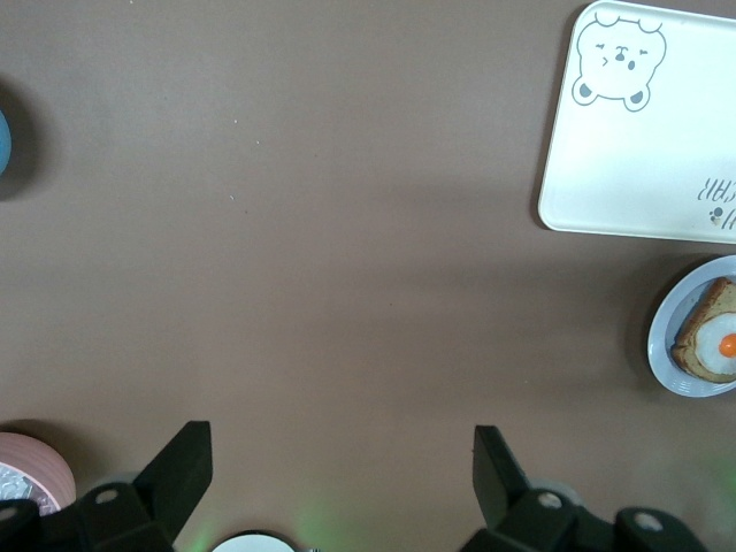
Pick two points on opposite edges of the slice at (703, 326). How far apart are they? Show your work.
Real size ≈ 12.1 cm
Edges: (703, 296), (703, 378)
Size in pixels = 378 - 296 = 82 px
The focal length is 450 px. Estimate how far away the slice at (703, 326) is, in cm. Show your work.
Depth = focal length * real size / size in pixels = 450 * 12.1 / 82 = 66.4 cm
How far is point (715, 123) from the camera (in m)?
0.57
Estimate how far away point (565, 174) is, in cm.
56.2
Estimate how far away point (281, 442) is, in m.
0.63
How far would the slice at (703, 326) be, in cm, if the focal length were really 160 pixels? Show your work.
Depth = focal length * real size / size in pixels = 160 * 12.1 / 82 = 23.6 cm
